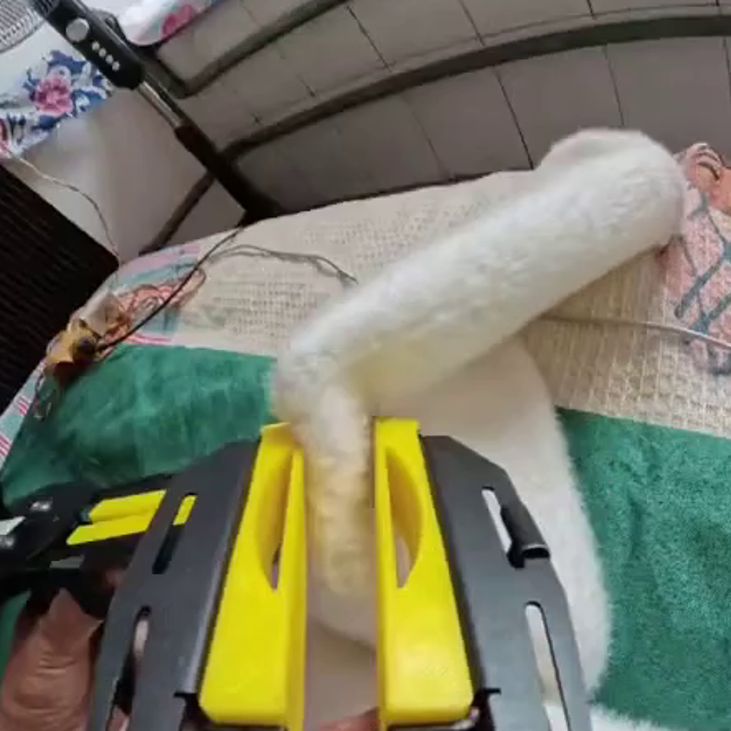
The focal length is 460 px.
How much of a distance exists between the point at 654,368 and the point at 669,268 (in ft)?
0.25

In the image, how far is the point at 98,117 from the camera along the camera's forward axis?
1.00 metres

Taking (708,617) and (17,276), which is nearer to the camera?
(708,617)

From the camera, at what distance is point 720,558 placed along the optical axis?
15.4 centimetres

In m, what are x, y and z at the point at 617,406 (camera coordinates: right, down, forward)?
(0.139, 0.019, 0.232)

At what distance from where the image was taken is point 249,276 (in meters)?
0.54

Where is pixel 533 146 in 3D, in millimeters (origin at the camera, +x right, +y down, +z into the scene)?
(361, -480, 919)

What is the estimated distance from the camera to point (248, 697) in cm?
5.3

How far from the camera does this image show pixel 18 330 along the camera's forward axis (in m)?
0.86

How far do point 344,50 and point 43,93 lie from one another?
703 mm

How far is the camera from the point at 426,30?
78.9cm

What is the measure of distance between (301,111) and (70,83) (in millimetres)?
585

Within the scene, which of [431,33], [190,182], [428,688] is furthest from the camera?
[190,182]

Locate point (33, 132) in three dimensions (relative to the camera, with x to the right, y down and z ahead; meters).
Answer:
(-0.745, -0.568, 0.840)

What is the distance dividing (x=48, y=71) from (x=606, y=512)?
1.34m

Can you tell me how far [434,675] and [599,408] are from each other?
0.22 m

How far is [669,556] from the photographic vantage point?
0.17 metres

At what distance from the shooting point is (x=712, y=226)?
26.1 centimetres

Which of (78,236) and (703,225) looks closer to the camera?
(703,225)

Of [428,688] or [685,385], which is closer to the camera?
[428,688]

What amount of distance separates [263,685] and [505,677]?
0.119 ft

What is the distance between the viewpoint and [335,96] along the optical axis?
1.01 metres

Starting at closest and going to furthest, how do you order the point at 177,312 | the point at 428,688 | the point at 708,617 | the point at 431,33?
the point at 428,688 → the point at 708,617 → the point at 177,312 → the point at 431,33
